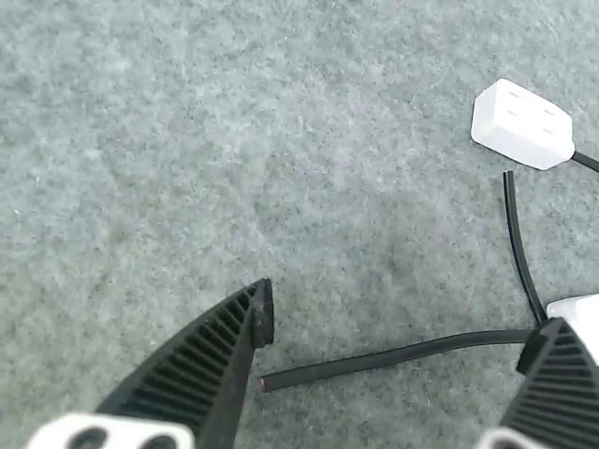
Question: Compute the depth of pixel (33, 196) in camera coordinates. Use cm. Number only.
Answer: 14

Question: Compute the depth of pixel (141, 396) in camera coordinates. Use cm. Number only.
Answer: 9

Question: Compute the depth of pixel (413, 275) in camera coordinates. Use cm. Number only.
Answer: 18

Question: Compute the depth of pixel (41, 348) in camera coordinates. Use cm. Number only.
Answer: 13

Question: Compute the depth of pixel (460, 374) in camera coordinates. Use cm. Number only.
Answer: 17

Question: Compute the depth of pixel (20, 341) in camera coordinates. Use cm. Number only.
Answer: 13

